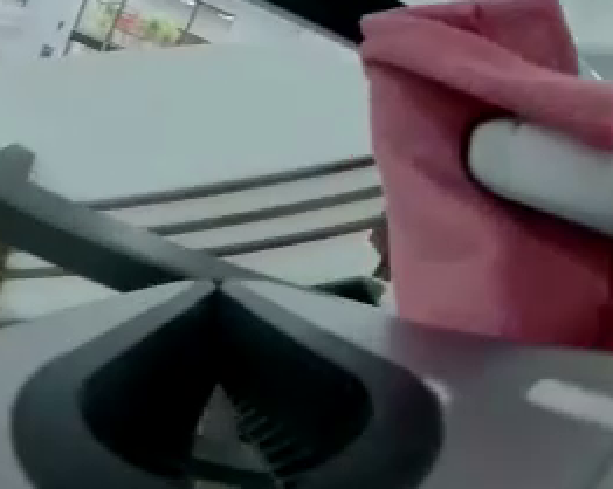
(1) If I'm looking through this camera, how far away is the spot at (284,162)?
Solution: The distance between the lens and the spot at (284,162) is 63.8 in.
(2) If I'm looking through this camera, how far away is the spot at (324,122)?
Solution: The distance between the lens and the spot at (324,122) is 62.6 in.
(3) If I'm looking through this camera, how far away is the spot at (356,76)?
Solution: The distance between the lens and the spot at (356,76) is 60.8 in.
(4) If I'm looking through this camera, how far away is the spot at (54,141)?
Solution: The distance between the lens and the spot at (54,141) is 52.7 in.
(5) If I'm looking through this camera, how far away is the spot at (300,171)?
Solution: The distance between the lens and the spot at (300,171) is 64.9 in.
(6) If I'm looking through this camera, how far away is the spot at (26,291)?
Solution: The distance between the lens and the spot at (26,291) is 65.5 in.
